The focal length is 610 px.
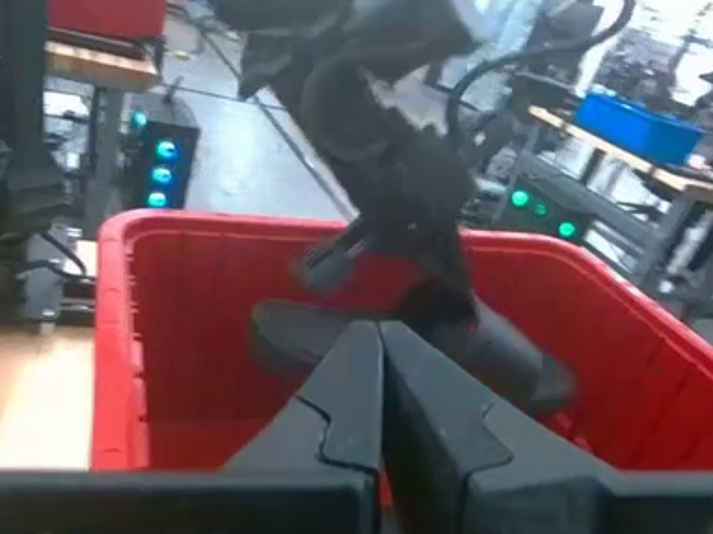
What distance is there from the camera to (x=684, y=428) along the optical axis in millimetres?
485

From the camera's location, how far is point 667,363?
50.1 centimetres

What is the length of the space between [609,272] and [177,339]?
1.304 ft

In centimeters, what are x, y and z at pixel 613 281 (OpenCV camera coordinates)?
(23.2, 1.3, 56.3)

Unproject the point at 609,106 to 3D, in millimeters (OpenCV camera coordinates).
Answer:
(1365, -868, 3353)

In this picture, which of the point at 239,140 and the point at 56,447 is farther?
the point at 239,140

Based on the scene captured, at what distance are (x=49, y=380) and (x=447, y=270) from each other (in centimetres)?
38.7

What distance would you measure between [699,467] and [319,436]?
1.639 feet

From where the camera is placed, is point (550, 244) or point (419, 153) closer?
point (419, 153)

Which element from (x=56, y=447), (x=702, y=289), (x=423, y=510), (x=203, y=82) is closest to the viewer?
(x=423, y=510)

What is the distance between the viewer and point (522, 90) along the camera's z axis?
163.37 inches

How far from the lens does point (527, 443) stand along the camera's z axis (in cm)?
6.6

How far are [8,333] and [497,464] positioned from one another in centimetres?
64.4

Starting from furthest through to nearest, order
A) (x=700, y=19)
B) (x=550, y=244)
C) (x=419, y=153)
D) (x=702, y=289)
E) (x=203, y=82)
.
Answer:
(x=203, y=82) → (x=700, y=19) → (x=702, y=289) → (x=550, y=244) → (x=419, y=153)

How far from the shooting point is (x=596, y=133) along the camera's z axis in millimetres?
3441

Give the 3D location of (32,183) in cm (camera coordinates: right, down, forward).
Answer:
(-30.6, -7.9, 55.1)

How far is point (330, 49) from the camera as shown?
0.37m

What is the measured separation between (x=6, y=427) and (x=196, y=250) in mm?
226

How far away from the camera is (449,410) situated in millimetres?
74

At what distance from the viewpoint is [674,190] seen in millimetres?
3041

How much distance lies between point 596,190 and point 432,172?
12.175 ft

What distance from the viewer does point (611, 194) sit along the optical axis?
377.0 cm

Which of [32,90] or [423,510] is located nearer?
[423,510]
